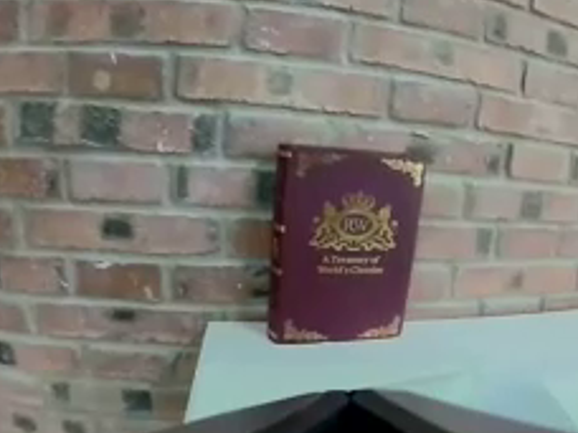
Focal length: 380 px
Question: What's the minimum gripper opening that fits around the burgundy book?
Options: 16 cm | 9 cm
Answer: 16 cm

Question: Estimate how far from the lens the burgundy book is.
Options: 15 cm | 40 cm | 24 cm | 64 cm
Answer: 40 cm

